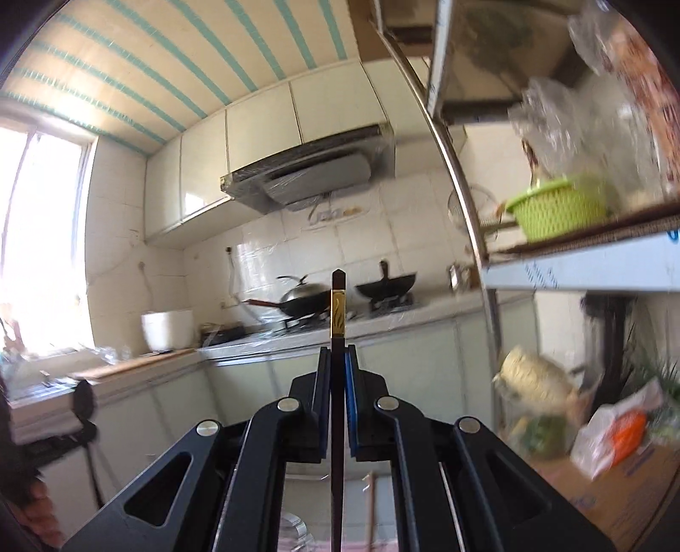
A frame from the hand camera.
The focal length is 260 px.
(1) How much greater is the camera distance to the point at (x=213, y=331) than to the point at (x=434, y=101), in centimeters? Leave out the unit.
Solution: 85.0
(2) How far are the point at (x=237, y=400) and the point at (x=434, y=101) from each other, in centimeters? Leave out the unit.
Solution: 135.1
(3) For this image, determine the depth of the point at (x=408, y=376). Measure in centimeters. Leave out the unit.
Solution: 96.0
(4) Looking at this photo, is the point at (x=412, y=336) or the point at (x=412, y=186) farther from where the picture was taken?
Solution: point at (x=412, y=186)
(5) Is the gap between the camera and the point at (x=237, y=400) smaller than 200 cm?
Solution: yes
